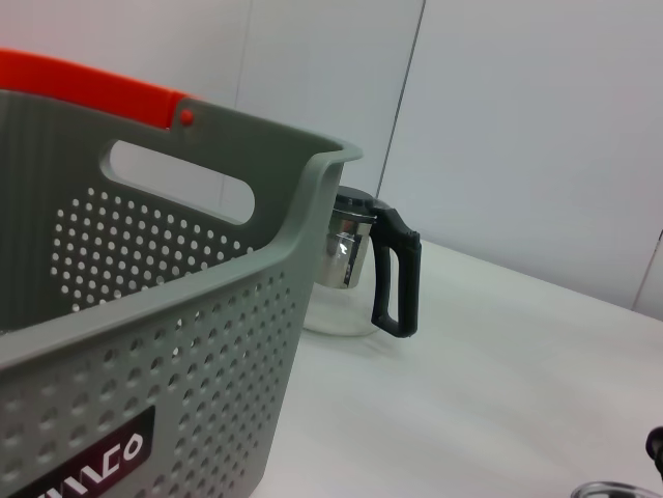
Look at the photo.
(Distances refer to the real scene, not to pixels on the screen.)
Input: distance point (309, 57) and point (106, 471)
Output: 0.574 m
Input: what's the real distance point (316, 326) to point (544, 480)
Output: 0.221 m
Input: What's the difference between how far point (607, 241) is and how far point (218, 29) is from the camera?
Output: 0.307 m
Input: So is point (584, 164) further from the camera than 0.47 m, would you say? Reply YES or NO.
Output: YES
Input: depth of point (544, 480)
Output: 0.424 m
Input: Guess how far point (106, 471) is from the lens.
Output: 0.195 m
